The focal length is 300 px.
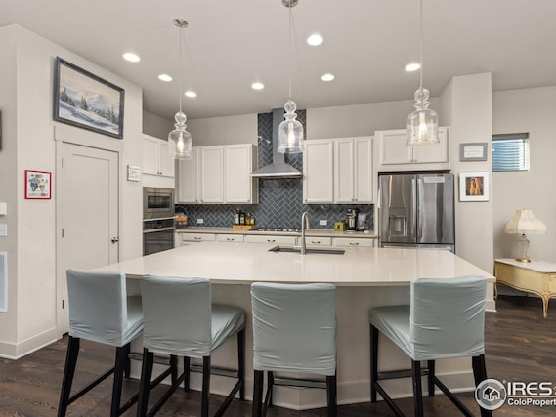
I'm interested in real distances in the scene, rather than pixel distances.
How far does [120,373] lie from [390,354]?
5.44 ft

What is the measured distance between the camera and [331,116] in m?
4.91

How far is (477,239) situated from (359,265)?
8.42 feet

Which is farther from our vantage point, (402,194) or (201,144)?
(201,144)

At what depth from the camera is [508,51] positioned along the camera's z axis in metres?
3.10

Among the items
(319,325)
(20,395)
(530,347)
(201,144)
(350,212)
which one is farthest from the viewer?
(201,144)

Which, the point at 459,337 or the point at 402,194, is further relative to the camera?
the point at 402,194

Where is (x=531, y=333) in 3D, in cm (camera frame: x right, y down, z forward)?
(255, 126, 302)

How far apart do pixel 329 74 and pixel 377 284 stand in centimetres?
285

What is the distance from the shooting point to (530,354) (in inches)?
103

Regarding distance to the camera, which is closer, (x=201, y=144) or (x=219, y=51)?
(x=219, y=51)

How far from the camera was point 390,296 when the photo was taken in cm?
202

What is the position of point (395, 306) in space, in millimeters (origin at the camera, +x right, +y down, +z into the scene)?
(776, 646, 1996)

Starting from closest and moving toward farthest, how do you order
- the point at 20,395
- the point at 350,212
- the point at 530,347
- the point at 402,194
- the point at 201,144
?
the point at 20,395 < the point at 530,347 < the point at 402,194 < the point at 350,212 < the point at 201,144

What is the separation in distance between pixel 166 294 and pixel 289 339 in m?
0.68

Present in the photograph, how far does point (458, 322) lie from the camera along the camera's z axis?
154cm

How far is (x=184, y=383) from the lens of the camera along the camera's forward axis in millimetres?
2182

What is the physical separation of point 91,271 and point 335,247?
6.50 feet

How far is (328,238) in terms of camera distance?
14.2ft

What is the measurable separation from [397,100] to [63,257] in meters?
4.75

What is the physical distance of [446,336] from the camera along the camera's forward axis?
1.54m

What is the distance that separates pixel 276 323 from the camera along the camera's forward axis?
153cm

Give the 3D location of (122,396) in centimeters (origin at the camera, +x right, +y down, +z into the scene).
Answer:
(-107, 130, 211)
